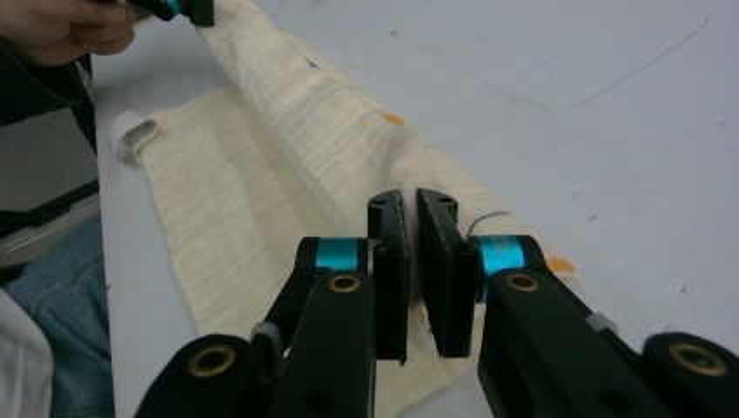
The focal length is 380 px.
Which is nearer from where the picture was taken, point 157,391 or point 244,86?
point 157,391

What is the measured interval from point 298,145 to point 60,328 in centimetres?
26.3

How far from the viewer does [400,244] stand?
8.1 cm

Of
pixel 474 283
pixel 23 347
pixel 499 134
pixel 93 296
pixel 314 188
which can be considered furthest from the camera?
pixel 93 296

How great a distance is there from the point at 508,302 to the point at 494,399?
21 millimetres

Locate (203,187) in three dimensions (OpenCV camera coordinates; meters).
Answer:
(-0.109, -0.014, 0.249)

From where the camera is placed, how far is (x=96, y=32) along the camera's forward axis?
0.299m

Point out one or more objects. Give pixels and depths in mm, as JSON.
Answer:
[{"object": "cloth", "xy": [288, 96], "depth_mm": 214}]

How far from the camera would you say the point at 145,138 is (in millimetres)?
296

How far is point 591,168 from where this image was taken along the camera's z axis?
0.187 m

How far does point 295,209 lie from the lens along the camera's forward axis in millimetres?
216

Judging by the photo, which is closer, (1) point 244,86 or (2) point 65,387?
(1) point 244,86

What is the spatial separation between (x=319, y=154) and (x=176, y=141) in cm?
16.2

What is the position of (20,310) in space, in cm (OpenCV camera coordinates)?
(-28.5, 8.4, 30.7)

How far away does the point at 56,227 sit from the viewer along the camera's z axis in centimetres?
118.5

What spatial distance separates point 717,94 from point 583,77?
0.064m

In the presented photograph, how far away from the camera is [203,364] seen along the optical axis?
0.180ft

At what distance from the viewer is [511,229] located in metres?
0.172
